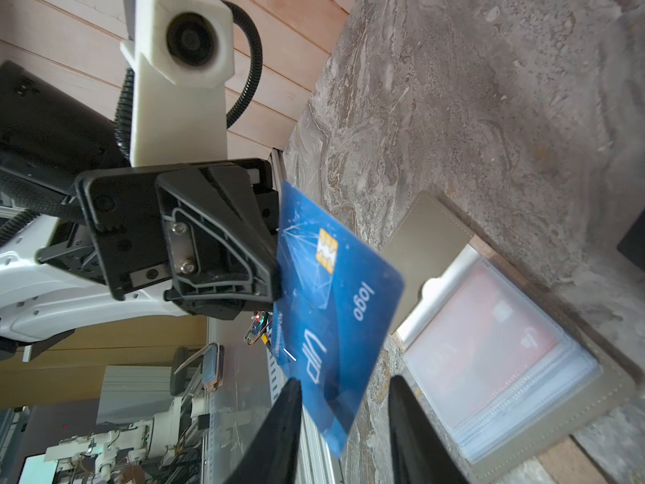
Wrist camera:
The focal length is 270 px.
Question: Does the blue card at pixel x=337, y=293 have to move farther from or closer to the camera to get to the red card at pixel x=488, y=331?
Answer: Farther

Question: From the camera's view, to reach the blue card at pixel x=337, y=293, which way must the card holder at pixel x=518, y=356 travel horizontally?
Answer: Left

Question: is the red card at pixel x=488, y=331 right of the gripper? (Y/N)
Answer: Y

